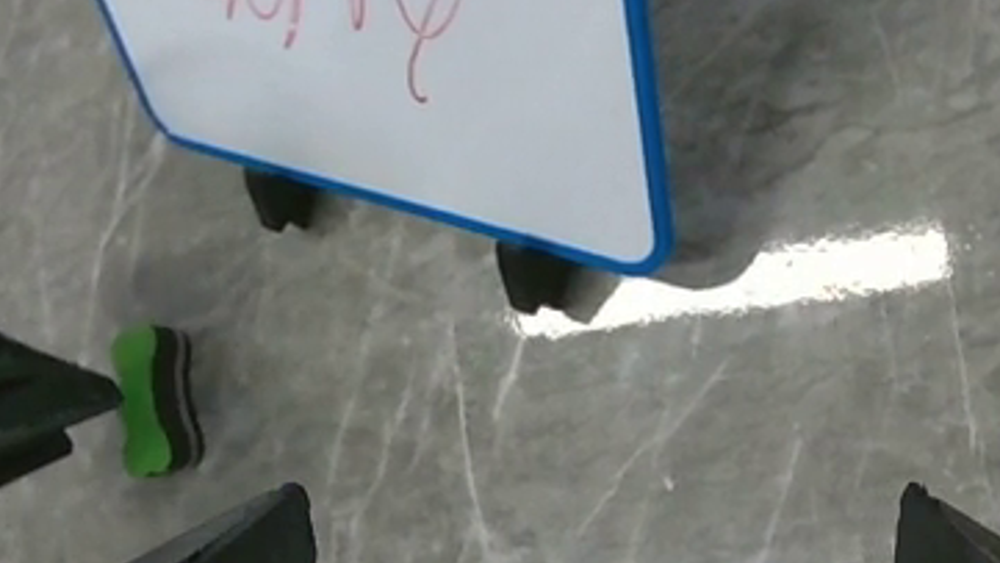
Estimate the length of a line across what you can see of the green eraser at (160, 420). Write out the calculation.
Actual size ≈ 7.3 cm
Edges: (148, 324), (167, 473)
Apparent size = √((167 - 148)² + (473 - 324)²) = 150 px
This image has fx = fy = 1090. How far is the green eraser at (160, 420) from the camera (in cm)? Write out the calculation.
Distance = focal length × actual size / apparent size = 1090 × 7.3 / 150 = 53.0 cm
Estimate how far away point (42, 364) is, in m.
0.469
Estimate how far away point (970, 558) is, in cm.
12.2
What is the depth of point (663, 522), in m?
0.408
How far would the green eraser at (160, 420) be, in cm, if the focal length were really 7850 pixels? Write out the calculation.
Distance = focal length × actual size / apparent size = 7850 × 7.3 / 150 = 382.0 cm
